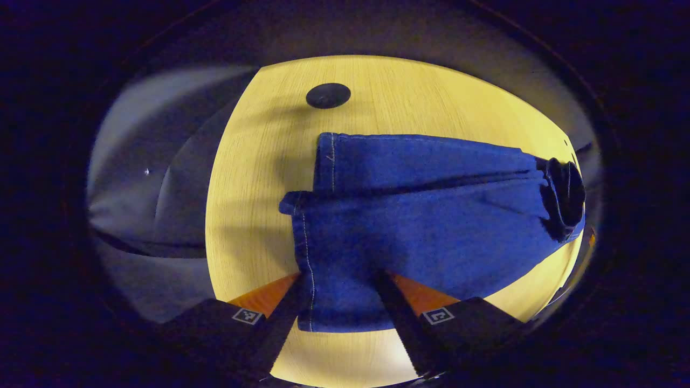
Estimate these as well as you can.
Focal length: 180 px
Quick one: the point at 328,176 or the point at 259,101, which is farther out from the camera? the point at 259,101
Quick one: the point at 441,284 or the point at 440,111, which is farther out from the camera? the point at 440,111
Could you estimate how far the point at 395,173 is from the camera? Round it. 14 cm
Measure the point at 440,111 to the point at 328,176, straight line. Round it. 15 cm
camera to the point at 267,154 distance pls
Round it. 15 cm
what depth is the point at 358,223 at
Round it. 13 cm
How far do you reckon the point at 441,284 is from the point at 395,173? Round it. 12 cm
